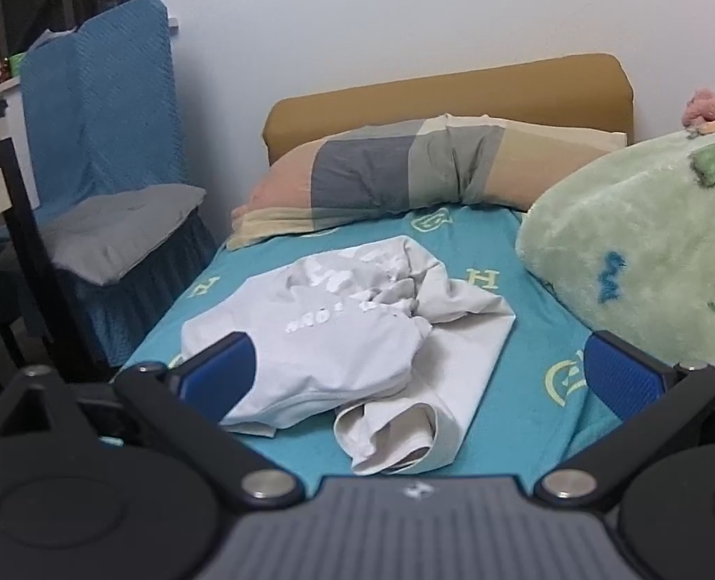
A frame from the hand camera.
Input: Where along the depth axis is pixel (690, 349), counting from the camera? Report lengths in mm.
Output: 325 millimeters
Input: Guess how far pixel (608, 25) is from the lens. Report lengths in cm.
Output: 95.2 centimeters
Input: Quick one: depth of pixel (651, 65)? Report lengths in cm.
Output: 96.7 centimeters
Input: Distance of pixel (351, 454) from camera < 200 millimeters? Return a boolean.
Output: false
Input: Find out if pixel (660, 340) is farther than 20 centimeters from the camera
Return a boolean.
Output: true
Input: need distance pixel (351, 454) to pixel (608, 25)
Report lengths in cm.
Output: 108.8 centimeters
